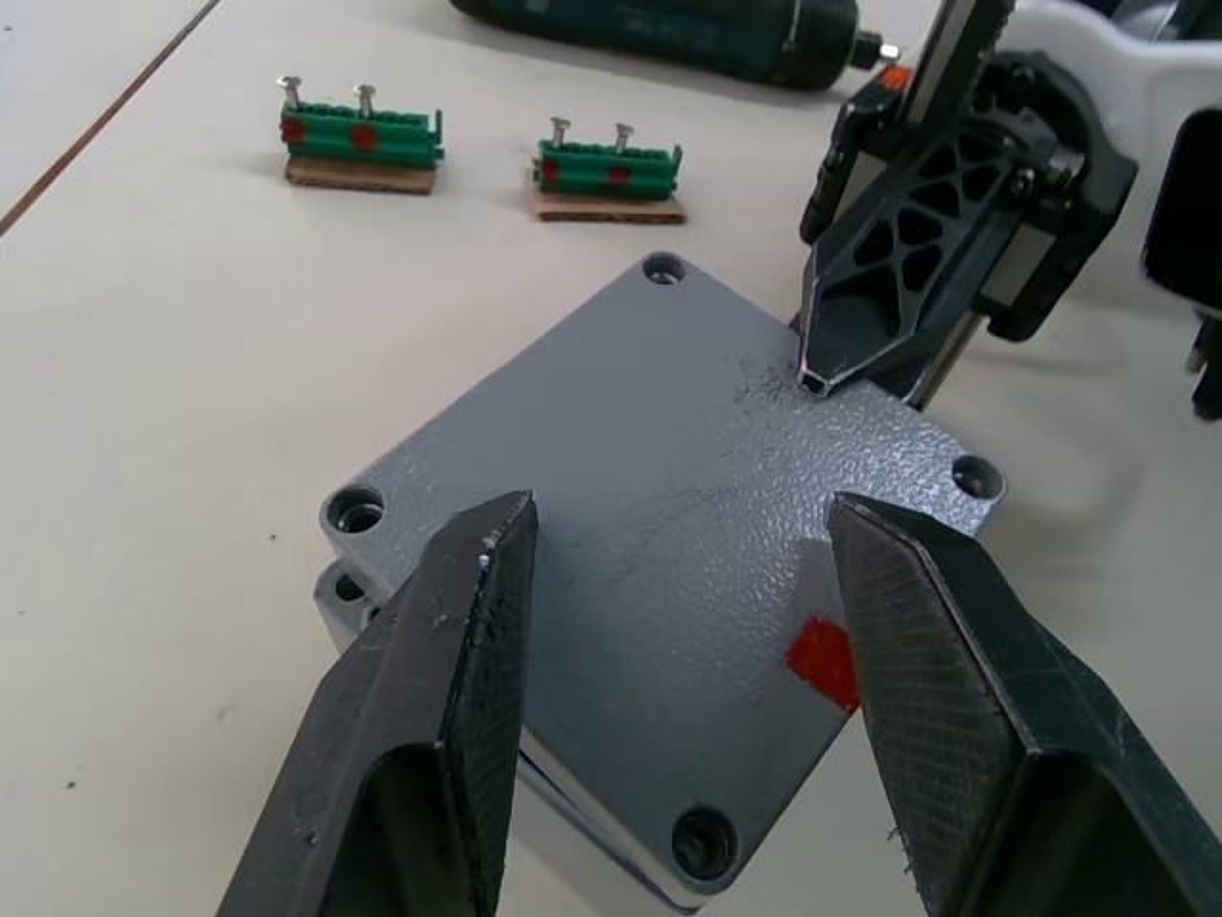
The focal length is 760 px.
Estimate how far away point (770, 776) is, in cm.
9.0
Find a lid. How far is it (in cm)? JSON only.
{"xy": [669, 554], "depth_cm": 10.2}
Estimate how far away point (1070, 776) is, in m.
0.06
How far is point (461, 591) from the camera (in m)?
0.07
